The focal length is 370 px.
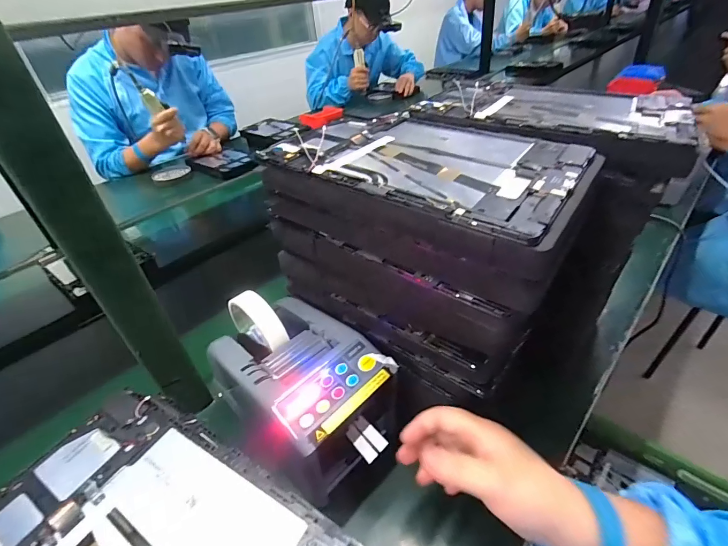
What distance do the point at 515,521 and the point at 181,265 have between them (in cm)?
78.0

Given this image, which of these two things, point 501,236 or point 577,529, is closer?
point 501,236

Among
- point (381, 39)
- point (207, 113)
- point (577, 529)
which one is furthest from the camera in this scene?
point (381, 39)

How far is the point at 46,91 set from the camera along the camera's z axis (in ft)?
5.983

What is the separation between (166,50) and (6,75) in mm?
1133

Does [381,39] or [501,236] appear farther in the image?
[381,39]

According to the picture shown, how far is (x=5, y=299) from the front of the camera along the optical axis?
3.679ft

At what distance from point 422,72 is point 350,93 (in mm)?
609

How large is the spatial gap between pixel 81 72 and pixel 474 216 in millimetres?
1583

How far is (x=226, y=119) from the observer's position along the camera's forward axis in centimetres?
157.1

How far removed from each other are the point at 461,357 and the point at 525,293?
96 mm

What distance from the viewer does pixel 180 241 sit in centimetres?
132.8

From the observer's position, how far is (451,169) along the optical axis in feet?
0.929

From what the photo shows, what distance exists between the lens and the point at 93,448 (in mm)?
267

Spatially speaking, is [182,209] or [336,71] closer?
[182,209]

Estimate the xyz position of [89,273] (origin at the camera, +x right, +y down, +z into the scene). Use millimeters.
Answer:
(-239, 0, 322)

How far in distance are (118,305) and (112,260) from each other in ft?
0.149

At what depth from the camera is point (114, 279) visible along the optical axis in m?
0.334

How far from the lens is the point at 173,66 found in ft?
4.563

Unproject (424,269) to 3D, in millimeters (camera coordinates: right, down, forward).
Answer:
(43, -3, 266)

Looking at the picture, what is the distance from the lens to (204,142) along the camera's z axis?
131.5 centimetres

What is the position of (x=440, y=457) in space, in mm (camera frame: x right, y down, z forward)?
(51, 124, 247)

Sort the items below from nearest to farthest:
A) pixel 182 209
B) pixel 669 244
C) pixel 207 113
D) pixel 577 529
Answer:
1. pixel 577 529
2. pixel 669 244
3. pixel 182 209
4. pixel 207 113
